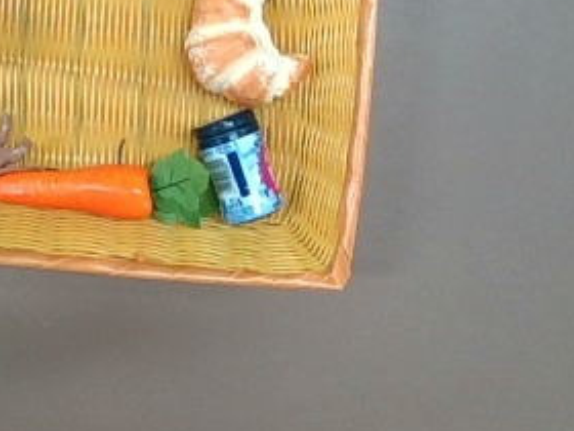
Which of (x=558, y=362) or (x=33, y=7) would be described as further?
(x=558, y=362)

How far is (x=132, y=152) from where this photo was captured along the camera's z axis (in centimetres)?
60.9

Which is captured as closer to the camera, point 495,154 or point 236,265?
point 236,265

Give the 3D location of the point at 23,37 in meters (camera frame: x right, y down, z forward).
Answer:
(-0.199, -0.134, 0.580)

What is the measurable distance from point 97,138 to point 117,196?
5.4cm

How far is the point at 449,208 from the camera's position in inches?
25.57

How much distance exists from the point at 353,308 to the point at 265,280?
102mm

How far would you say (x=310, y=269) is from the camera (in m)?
0.595

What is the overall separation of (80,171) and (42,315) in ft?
0.406

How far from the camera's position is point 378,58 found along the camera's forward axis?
62.3cm

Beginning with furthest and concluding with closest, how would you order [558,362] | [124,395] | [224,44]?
1. [558,362]
2. [124,395]
3. [224,44]

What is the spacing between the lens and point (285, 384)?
0.655 m

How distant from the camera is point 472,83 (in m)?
0.636

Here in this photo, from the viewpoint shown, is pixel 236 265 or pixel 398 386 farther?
pixel 398 386

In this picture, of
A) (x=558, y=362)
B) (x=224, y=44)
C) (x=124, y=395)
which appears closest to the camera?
(x=224, y=44)

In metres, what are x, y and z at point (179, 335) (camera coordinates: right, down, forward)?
(-0.088, 0.097, 0.636)

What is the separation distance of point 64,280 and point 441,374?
31.8 cm

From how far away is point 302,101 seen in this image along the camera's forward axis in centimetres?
61.3

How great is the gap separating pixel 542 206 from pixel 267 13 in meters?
0.268

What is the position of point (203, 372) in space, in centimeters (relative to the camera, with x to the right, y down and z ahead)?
(-6.9, 12.8, 64.4)

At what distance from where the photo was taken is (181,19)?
1.953 ft

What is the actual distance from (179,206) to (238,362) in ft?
0.480

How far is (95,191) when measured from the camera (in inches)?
22.92
